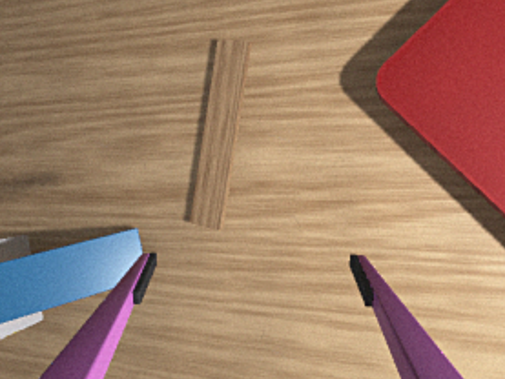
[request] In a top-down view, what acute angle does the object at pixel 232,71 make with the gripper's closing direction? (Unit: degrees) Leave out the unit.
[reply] 81
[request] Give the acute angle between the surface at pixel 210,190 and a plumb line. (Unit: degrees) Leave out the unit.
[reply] 90
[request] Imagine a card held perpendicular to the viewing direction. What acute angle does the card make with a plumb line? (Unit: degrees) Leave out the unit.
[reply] 72
